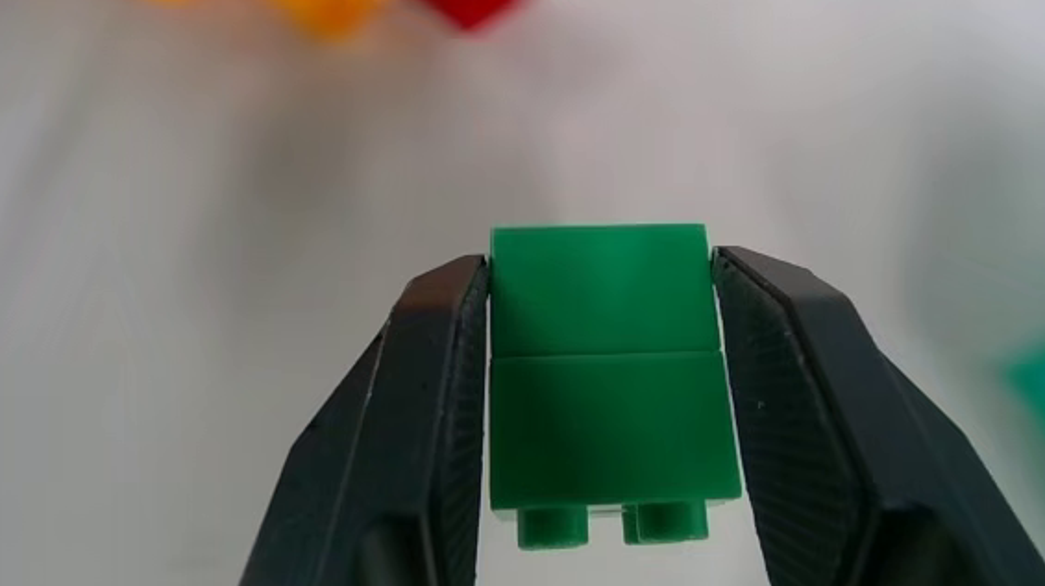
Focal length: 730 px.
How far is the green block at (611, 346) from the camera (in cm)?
9.7
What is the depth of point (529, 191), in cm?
20.3
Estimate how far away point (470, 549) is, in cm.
7.3
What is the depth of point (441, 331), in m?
0.073
